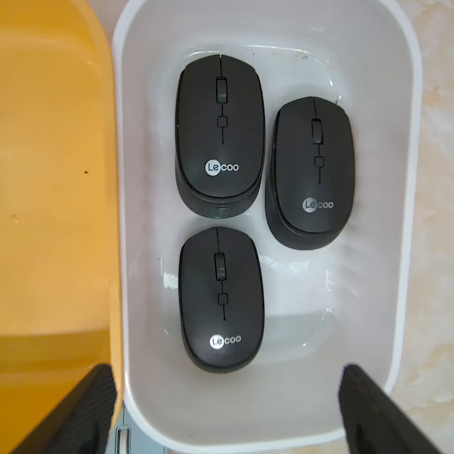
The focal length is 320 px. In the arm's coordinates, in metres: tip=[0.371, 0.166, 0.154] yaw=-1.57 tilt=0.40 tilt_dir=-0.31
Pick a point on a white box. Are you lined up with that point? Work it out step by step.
White box: pixel (408, 181)
Where the gripper would land: (208, 275)
Offset right in the picture: about 0.111 m
Offset up in the picture: about 0.059 m
Picture right, in the arm's axes = (cos(yaw), sin(yaw)) = (cos(-1.57), sin(-1.57)) = (0.001, -1.000)
Picture up, in the arm's axes = (-sin(yaw), cos(yaw)) = (1.000, 0.001)
Move = offset right * picture right + offset up * picture up = 0.111 * (0.001, -1.000) + 0.059 * (1.000, 0.001) = (0.059, -0.111) m
Goal = tip + move = (0.371, 0.166) + (0.059, -0.111) = (0.430, 0.055) m
Length of the move = sqrt(0.059^2 + (-0.111)^2) = 0.126 m
Lined up (within 0.02 m)? 0.126 >= 0.02, so no
